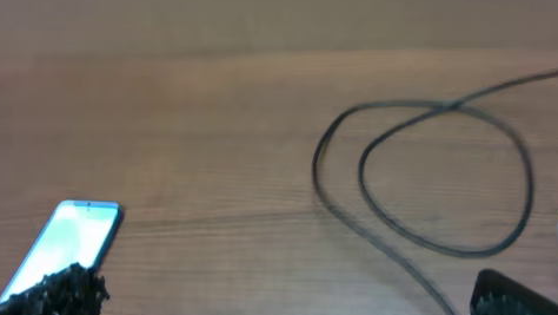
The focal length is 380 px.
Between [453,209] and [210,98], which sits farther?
[210,98]

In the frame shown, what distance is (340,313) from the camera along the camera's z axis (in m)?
0.294

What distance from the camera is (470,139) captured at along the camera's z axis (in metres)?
0.378

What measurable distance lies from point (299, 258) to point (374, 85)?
235mm

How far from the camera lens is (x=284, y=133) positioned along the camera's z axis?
427 millimetres

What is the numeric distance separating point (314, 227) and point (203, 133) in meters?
0.183

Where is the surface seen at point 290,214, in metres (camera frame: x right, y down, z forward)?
(0.011, 0.053, 0.359)

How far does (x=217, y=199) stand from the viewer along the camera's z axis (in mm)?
384

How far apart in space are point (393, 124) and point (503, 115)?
11.3 cm

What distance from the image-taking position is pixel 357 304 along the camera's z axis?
295mm

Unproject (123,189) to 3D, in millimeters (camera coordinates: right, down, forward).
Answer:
(-167, 34, 415)

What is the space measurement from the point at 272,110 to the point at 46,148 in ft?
0.944

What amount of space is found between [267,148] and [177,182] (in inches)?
4.05

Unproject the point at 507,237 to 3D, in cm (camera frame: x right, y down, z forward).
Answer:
(18.8, 6.6, 30.8)

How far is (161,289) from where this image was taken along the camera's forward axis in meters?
0.332

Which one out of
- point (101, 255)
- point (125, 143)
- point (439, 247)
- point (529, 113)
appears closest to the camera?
point (439, 247)

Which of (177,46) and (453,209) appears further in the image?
(177,46)

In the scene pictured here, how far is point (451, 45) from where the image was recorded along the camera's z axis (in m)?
0.480

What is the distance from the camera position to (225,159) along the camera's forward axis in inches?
16.40

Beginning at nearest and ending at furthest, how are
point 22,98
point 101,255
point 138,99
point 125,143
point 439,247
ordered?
point 439,247 → point 101,255 → point 125,143 → point 138,99 → point 22,98

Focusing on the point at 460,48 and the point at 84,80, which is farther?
the point at 84,80

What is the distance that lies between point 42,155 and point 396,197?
419 millimetres

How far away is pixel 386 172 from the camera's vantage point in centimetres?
37.0
